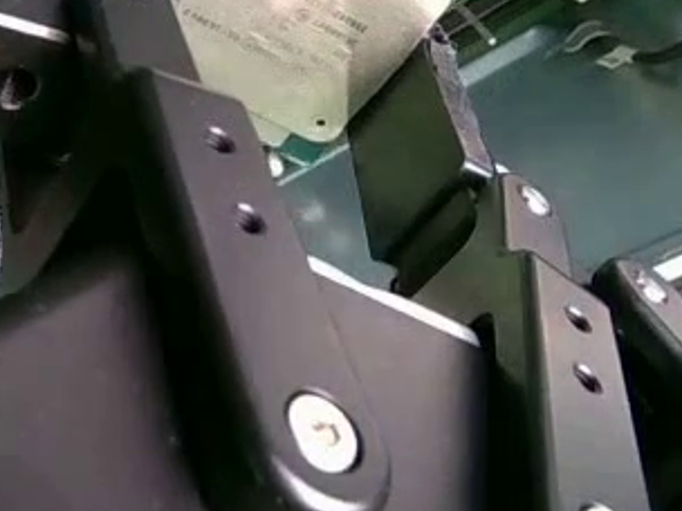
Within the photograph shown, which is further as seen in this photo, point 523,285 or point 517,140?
point 517,140

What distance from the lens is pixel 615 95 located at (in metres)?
0.325

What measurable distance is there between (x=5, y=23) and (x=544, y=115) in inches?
10.60

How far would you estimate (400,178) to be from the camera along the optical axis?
0.484 feet

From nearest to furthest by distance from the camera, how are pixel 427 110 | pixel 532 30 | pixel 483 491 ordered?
pixel 483 491 → pixel 427 110 → pixel 532 30

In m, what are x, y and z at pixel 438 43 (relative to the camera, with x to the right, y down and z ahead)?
(0.017, -0.037, 0.155)

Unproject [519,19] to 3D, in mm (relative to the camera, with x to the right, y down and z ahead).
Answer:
(72, -97, 365)

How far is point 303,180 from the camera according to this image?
399 millimetres

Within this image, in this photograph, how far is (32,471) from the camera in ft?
0.197

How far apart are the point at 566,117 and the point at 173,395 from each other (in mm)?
286

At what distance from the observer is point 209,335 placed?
0.070 m

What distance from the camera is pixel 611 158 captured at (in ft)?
1.006

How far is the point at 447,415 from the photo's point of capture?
9.0cm

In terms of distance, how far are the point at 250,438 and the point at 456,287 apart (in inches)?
2.43

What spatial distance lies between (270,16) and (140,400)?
90mm

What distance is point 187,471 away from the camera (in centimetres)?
6.7

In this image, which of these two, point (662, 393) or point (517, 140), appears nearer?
point (662, 393)

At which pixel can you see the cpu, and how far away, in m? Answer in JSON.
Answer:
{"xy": [308, 1], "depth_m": 0.142}
